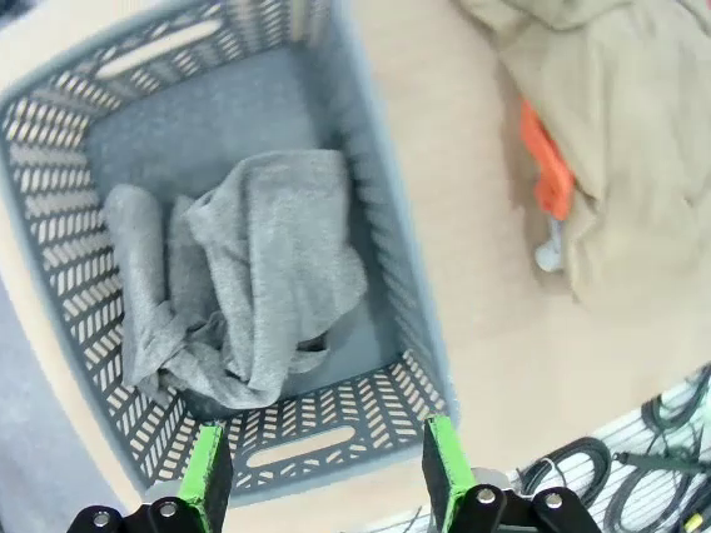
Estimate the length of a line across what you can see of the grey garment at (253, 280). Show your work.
Physical size ~ 17.4 cm
Edge pixels: (124, 296), (362, 268)
Apparent size = sqrt((362 - 124)**2 + (296 - 268)**2) = 240 px
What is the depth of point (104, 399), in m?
0.274
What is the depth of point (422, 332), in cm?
27.4
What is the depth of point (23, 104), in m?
0.229
